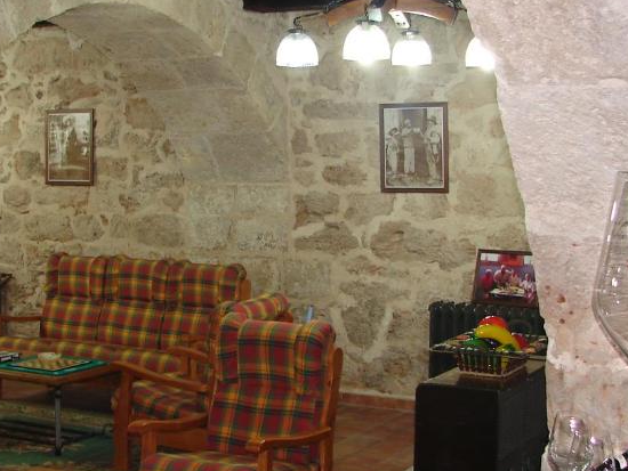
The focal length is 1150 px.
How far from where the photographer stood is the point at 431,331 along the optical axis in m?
6.85

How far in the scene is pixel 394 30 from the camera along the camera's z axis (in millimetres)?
7016

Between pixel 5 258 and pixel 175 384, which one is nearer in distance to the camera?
pixel 175 384

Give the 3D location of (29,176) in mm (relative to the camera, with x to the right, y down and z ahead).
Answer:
(-2042, -425, 8122)

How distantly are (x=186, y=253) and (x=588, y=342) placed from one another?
592cm

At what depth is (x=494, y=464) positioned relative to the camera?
2.77 meters

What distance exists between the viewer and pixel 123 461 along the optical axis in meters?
5.54

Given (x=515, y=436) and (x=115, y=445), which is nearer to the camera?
(x=515, y=436)

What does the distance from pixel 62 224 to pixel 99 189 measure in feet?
1.28

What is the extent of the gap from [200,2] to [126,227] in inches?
78.1

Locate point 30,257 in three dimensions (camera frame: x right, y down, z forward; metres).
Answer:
(-2.03, 0.16, 8.10)

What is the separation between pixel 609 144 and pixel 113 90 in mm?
6484

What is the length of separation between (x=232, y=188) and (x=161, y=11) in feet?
5.51

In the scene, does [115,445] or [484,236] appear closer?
[115,445]

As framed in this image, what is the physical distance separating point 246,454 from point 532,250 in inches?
116

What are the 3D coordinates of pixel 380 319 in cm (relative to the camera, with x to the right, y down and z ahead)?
(41, 52, 715)

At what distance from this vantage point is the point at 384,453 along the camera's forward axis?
607 centimetres

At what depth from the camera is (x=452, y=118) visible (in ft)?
22.6

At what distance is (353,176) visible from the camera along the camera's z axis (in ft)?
23.6

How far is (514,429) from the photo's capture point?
9.45ft

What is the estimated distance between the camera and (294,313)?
24.5 ft

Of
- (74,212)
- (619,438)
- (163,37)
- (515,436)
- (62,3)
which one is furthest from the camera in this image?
(74,212)

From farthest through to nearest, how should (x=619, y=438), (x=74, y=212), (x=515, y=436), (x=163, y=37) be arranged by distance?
(x=74, y=212), (x=163, y=37), (x=515, y=436), (x=619, y=438)
